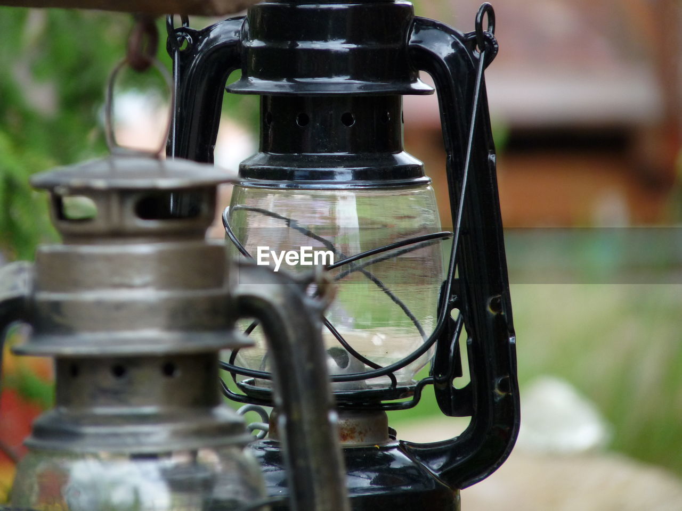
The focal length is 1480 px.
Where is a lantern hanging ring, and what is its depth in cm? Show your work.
Pixel: (111, 106)
Edges: (115, 153), (153, 57)
Size in pixels = sqrt((153 - 115)^2 + (153 - 57)^2) = 103 px
Physical size: about 3.1 cm
Depth = focal length * physical size / size in pixels = 1480 * 3.1 / 103 = 44.5 cm
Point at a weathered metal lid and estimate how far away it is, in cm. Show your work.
Pixel: (133, 174)
Edges: (31, 180), (235, 174)
Size in pixels = sqrt((235 - 31)^2 + (180 - 174)^2) = 204 px
Physical size: about 6.2 cm
Depth = focal length * physical size / size in pixels = 1480 * 6.2 / 204 = 45.0 cm
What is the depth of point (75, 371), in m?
0.46
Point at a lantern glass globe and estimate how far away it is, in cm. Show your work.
Pixel: (363, 284)
Edges: (236, 186), (430, 352)
Size in pixels = sqrt((430 - 236)^2 + (352 - 186)^2) = 255 px
Physical size: about 11.0 cm
Depth = focal length * physical size / size in pixels = 1480 * 11.0 / 255 = 63.8 cm
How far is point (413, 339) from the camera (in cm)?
64.9
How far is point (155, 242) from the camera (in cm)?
45.7
